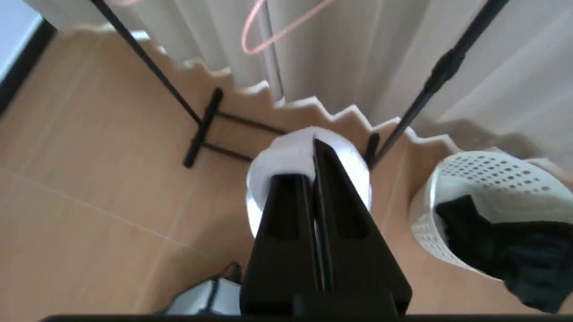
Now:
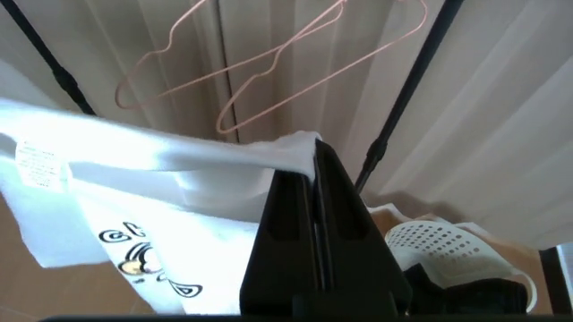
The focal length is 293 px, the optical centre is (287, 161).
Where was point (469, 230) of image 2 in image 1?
[541, 166]
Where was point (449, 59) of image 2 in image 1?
out of view
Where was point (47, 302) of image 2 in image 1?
[110, 199]
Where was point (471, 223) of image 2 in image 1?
[545, 159]
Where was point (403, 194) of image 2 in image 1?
[468, 122]
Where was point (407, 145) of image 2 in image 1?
[486, 59]
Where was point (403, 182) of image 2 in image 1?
[469, 105]
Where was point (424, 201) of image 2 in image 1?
[493, 132]
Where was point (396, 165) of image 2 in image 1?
[464, 85]
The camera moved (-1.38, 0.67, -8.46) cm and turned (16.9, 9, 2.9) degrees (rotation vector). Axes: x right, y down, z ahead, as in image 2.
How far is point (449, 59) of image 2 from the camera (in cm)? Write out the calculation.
Match in image 1: out of view, so can't triangulate
Depth by eye ~ 68.5 cm
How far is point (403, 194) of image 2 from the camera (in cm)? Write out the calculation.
Match in image 1: (468, 122)
Lens distortion: small
Without the rotation = (468, 122) rotated by (-16.9, -9, -2.9) degrees = (410, 201)
Shift in x = 410 - 403 = 7 px, too small to triangulate
Depth by eye ~ 122.6 cm
